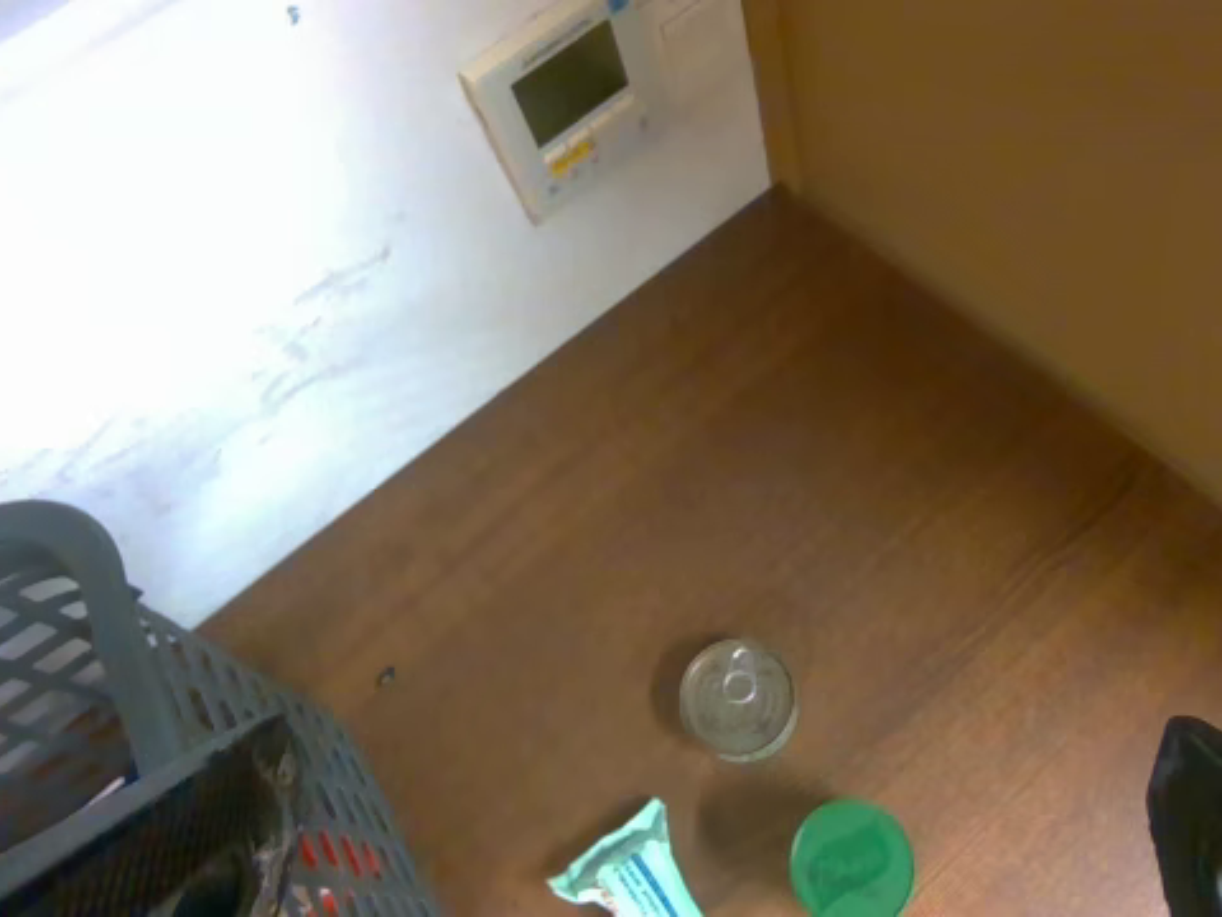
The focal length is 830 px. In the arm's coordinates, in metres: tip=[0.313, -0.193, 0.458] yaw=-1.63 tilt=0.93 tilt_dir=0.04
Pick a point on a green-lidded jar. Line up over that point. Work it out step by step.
Green-lidded jar: at (851, 849)
Spot straight below the gripper: (836, 870)
Error right in the picture: about 0.007 m
Error up in the picture: about 0.009 m
Picture right, in the arm's axes = (cos(yaw), sin(yaw)) = (cos(-1.63), sin(-1.63)) = (-0.059, -0.998)
Picture up, in the arm's axes = (-sin(yaw), cos(yaw)) = (0.998, -0.059)
Move = error right * picture right + error up * picture up = 0.007 * (-0.059, -0.998) + 0.009 * (0.998, -0.059) = (0.009, -0.008) m
New position = tip + move = (0.313, -0.193) + (0.009, -0.008) = (0.322, -0.201) m
Distance to move = sqrt(0.009^2 + (-0.008)^2) = 0.012 m
Lined up before moving (within 0.02 m)? 0.012 < 0.02, so yes
